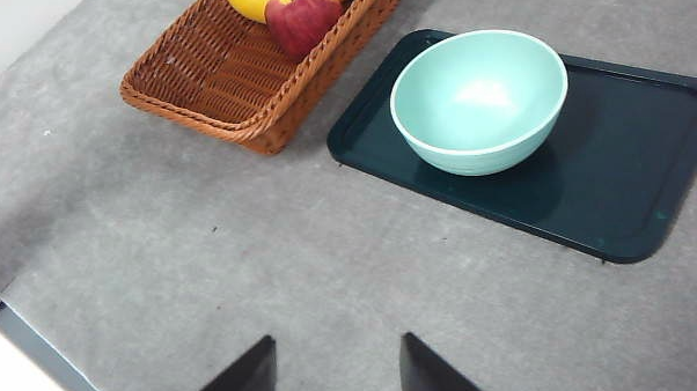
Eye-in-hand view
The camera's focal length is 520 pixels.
If I flick the dark tray at (600,192) sideways toward whichever left-or-right border of the image is farthest, does it go right or left? -> left
Mirror this picture across its vertical midline: is the teal bowl at (477,101) now left or right of centre? -> left
